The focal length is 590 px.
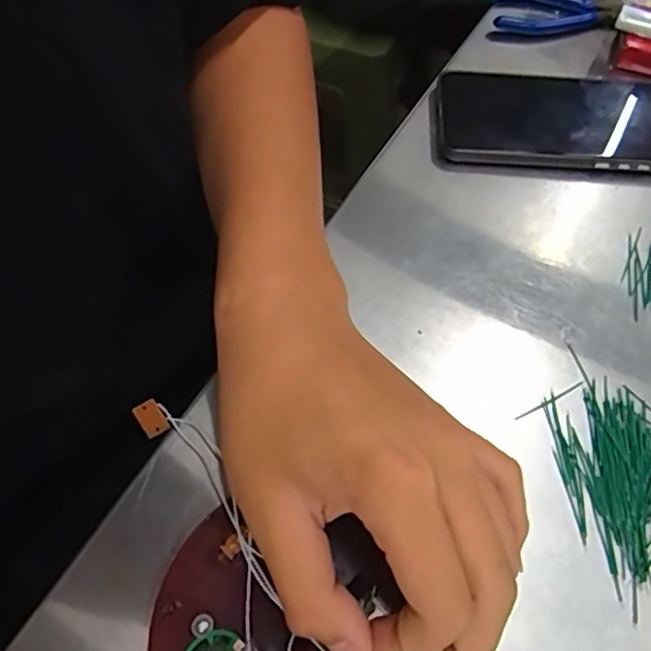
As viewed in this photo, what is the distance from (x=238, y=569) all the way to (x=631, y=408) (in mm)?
206

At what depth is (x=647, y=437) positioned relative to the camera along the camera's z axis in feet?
0.943

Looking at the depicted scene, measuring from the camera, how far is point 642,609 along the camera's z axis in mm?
256

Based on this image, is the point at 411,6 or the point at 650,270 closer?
the point at 650,270

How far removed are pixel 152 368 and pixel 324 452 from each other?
0.610 ft

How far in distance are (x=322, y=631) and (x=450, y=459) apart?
0.243 ft

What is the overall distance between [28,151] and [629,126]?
0.368 metres

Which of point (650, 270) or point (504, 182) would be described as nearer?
point (650, 270)

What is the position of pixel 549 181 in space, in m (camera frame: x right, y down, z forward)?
(0.147, -0.095, 0.370)

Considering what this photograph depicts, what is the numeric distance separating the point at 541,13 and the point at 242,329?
1.281ft

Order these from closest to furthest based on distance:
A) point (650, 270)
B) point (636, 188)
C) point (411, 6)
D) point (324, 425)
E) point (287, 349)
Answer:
point (324, 425) → point (287, 349) → point (650, 270) → point (636, 188) → point (411, 6)

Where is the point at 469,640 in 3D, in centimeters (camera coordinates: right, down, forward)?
(5.2, 11.0, 21.2)

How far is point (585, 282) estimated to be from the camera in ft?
1.106

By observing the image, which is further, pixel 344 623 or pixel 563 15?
pixel 563 15

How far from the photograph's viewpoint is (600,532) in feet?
0.890

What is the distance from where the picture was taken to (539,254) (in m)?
0.349

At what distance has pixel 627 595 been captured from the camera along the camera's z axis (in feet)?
0.852

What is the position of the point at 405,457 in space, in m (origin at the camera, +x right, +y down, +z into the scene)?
(0.027, 0.042, 0.195)

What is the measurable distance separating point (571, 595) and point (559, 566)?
1.2 centimetres

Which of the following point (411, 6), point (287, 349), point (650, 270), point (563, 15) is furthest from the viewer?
point (411, 6)

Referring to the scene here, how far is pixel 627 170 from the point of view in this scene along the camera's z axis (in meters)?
0.365

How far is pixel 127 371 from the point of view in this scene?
0.354m

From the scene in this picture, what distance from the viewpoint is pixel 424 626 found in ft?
0.650
